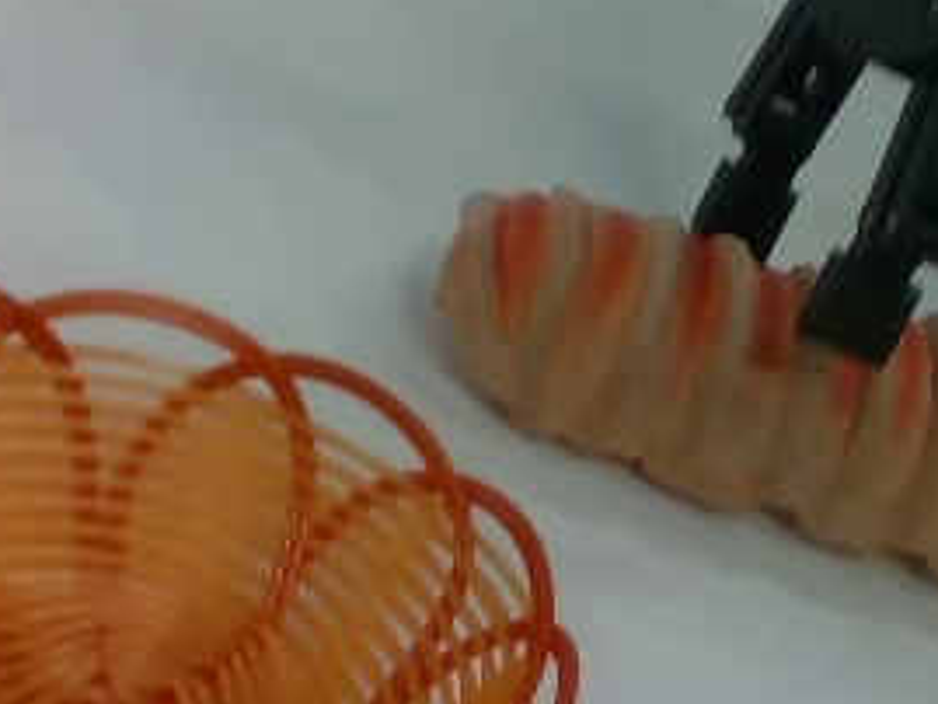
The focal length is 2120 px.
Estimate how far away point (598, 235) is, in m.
0.406
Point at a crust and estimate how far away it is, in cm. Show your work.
Pixel: (761, 388)
Edge pixels: (722, 510), (808, 271)
Span in the image = √((808 − 722)² + (510 − 271)²) = 254 px
Real span ≈ 5.0 cm
Depth = focal length × real span ÷ span in the image = 2120 × 5.0 ÷ 254 = 41.7 cm
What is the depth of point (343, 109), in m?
0.491
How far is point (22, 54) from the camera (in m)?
0.458
